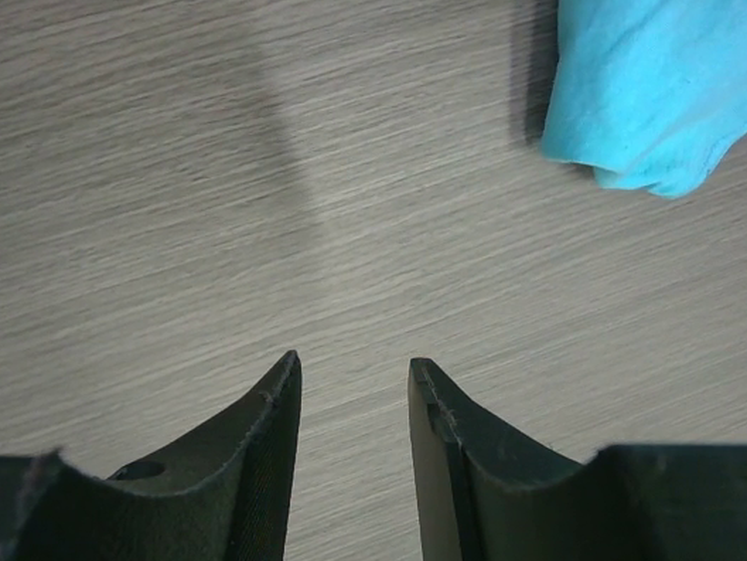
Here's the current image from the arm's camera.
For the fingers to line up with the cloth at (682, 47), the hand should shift four inches right.
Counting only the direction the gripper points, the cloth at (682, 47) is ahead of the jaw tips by four inches.
